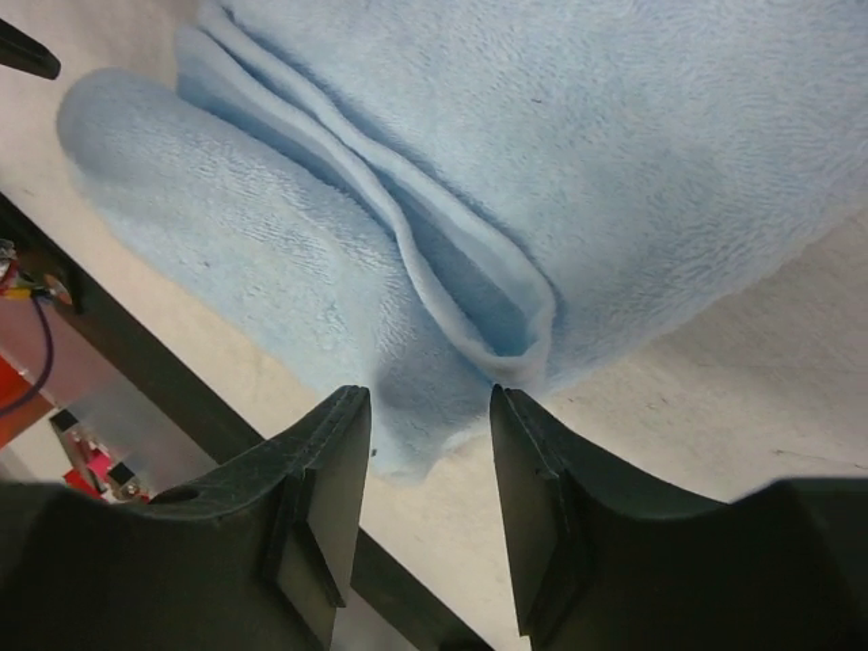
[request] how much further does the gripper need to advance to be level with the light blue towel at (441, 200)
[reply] 44 mm
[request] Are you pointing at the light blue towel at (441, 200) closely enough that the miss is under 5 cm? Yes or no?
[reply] Yes
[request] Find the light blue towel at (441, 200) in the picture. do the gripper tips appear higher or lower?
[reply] Lower
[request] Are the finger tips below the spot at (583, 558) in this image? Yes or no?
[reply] No
